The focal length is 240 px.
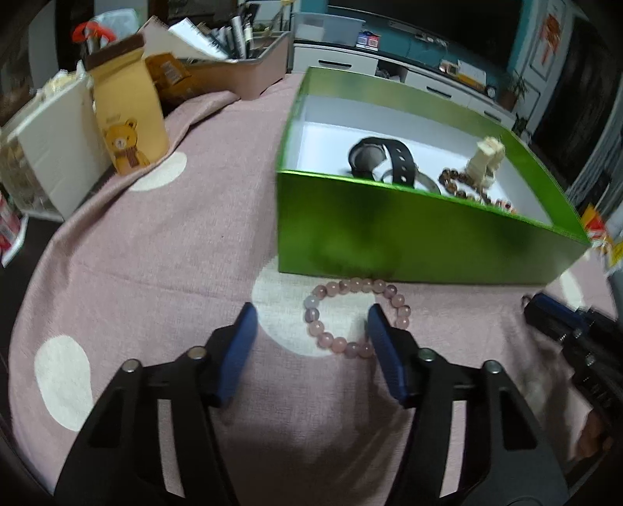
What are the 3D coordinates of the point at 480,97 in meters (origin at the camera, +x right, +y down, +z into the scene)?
(1.395, -1.233, 1.310)

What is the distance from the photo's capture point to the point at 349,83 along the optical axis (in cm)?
21.2

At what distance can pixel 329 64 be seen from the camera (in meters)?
1.335

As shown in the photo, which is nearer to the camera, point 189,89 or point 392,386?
point 392,386

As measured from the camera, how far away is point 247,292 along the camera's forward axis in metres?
0.133

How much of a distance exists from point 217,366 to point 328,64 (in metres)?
1.844

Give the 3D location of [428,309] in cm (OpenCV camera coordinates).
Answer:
(7.5, 4.0, 13.7)

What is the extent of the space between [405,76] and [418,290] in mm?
1885

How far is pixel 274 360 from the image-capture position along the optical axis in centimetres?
11.2

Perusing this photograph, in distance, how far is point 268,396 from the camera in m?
0.101

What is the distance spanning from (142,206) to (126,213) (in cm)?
1.7

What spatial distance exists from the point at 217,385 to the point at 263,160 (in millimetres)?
190

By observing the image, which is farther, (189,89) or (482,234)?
(189,89)

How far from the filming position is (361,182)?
0.084 metres

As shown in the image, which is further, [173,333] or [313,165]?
[313,165]

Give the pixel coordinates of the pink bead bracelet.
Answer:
[356, 317]

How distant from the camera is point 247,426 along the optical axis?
89 mm

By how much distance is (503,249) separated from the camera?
0.110 metres
